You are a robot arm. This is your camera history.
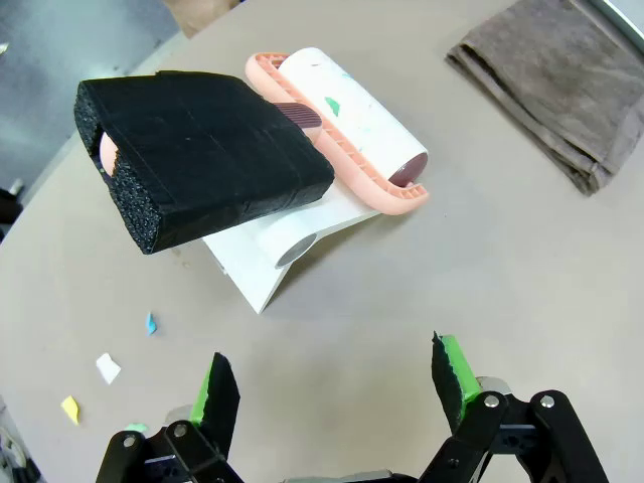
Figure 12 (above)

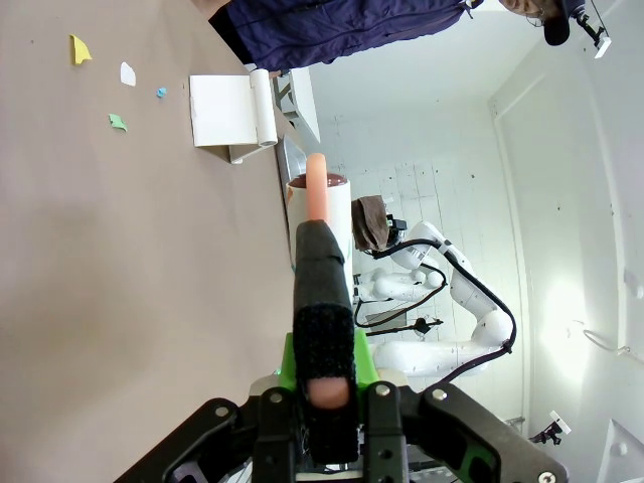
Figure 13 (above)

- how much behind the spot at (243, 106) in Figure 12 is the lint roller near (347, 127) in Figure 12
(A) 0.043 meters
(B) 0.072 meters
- A
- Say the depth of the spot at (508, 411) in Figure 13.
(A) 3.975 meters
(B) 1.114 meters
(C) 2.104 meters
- A
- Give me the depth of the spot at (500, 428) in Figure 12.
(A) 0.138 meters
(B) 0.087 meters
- B
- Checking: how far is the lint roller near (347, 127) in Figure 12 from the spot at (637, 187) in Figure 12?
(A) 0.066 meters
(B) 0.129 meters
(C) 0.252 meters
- C
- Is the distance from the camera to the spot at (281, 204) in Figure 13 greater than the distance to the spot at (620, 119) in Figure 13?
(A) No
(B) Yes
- A
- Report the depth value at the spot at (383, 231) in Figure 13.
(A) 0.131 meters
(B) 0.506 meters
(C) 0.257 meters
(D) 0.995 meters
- D
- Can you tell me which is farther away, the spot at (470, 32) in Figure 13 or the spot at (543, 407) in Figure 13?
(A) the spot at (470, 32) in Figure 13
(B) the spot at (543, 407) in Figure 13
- B
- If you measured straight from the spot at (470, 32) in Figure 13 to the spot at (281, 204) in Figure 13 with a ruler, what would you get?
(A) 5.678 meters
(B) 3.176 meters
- B
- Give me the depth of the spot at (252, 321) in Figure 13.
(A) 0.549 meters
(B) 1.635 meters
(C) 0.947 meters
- A
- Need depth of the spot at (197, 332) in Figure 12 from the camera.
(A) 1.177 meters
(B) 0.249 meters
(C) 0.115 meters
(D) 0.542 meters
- B
